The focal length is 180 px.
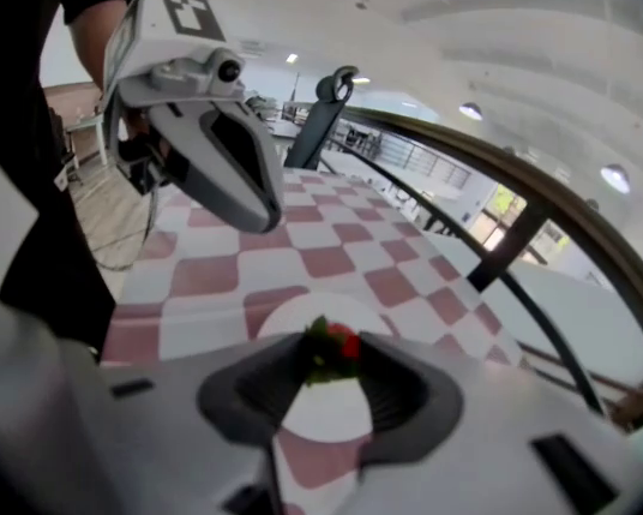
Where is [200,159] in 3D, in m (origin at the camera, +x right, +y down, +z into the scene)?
(-0.067, -0.053, 0.081)

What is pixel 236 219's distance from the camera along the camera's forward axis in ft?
0.338

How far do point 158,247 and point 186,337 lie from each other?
0.488ft

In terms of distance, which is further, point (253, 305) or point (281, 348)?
point (253, 305)

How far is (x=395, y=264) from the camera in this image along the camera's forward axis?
31.8 cm

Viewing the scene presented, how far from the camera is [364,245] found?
339mm

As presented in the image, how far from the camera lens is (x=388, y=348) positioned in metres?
0.084

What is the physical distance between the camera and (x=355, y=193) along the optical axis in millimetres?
529

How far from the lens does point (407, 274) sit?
0.305m

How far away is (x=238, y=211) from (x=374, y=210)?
43.6 cm

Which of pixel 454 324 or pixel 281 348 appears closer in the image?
pixel 281 348

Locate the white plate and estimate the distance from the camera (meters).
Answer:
(295, 311), 0.197 meters

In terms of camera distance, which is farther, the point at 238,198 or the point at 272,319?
the point at 272,319

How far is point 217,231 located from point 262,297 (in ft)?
0.474

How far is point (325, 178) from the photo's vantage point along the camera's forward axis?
573 millimetres

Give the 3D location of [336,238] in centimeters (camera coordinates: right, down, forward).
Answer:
(2.8, -3.6, 33.3)

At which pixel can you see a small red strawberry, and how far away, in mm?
(334, 349), 109 mm

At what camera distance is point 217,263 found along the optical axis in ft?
0.737

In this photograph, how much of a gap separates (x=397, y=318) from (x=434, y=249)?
26.6 cm
